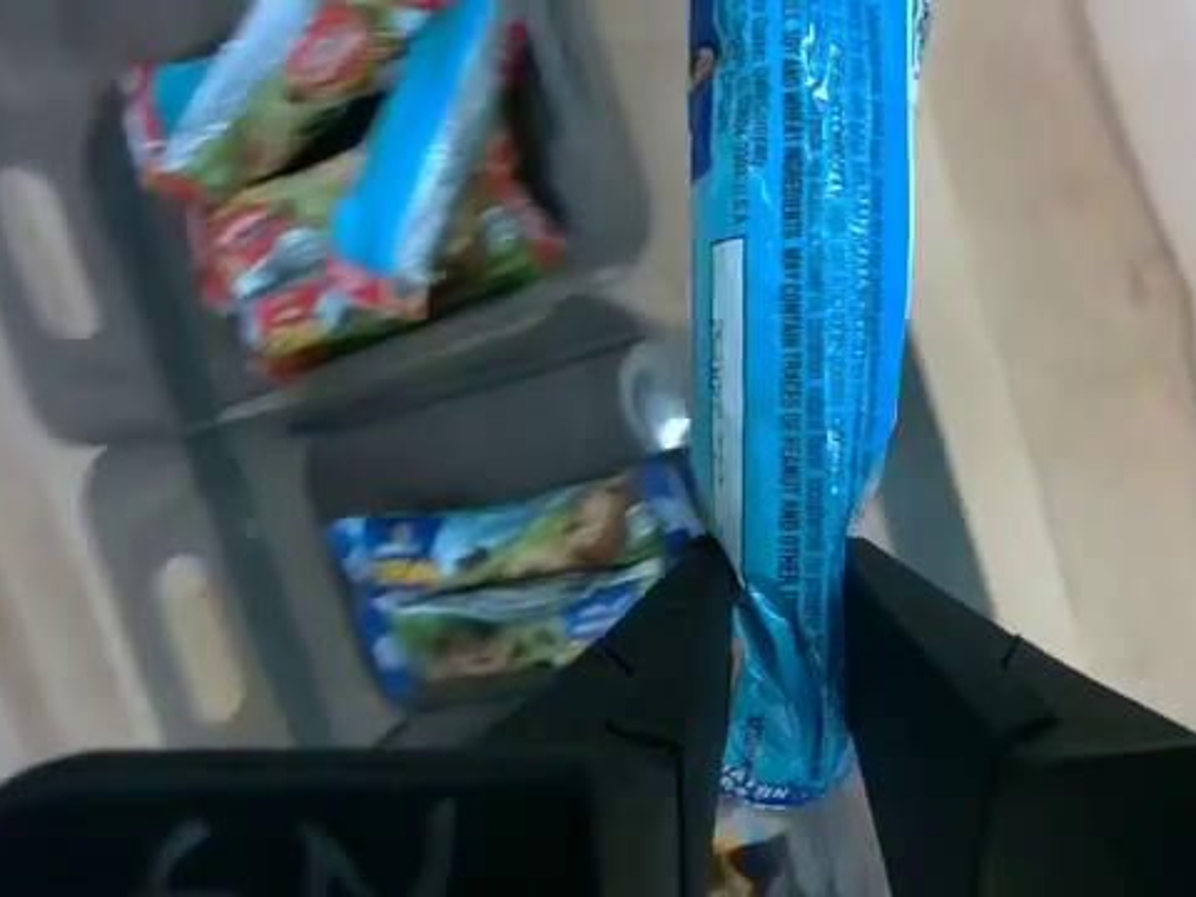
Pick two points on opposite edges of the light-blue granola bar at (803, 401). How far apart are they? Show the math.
Physical size ≈ 2.4 cm
Endpoints: (697, 398), (896, 405)
Size in pixels = sqrt((896 - 697)^2 + (405 - 398)^2) = 199 px
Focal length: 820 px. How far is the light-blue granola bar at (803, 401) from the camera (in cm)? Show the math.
Distance = focal length * physical size / size in pixels = 820 * 2.4 / 199 = 9.9 cm
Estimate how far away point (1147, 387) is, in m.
0.25
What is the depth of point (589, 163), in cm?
27.8
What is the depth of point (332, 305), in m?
0.28
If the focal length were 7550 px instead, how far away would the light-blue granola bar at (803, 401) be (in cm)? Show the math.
Distance = focal length * physical size / size in pixels = 7550 * 2.4 / 199 = 91.1 cm
